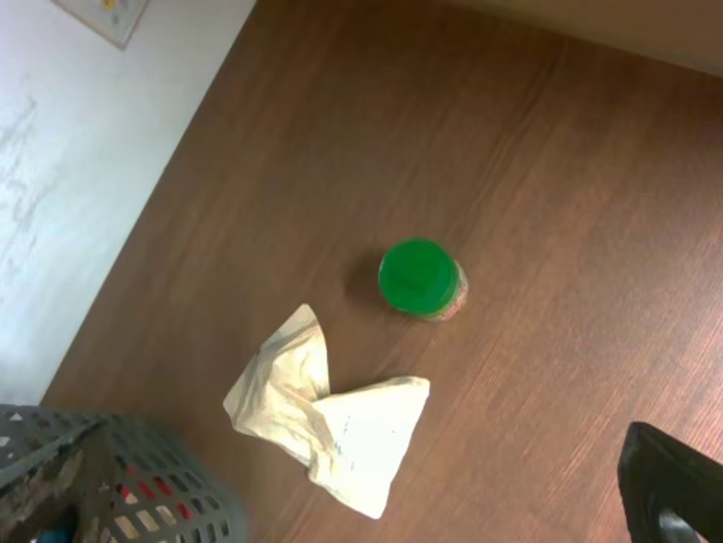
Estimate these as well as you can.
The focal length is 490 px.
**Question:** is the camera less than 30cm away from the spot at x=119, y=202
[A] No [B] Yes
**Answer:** A

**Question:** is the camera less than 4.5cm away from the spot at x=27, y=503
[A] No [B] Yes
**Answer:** A

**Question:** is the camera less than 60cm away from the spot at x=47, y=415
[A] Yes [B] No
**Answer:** A

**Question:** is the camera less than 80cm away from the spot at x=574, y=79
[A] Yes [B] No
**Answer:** A

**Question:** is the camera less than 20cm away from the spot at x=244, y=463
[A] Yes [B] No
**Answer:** B

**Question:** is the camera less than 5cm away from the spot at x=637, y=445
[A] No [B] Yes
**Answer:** A

